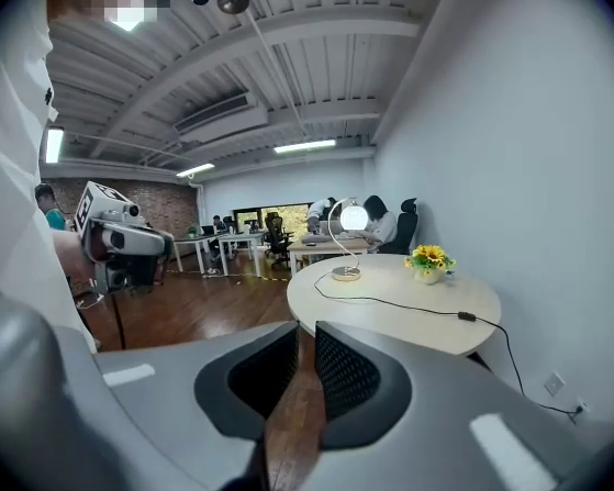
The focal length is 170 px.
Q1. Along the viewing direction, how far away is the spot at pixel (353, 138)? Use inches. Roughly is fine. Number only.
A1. 147

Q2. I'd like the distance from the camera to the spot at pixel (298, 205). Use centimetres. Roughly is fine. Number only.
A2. 461

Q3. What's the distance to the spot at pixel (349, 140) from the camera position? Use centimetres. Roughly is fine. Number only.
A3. 376

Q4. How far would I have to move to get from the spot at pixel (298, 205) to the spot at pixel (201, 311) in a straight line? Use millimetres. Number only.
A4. 3577

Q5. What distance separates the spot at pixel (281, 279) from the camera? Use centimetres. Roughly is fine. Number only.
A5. 279

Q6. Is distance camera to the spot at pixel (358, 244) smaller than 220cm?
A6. Yes

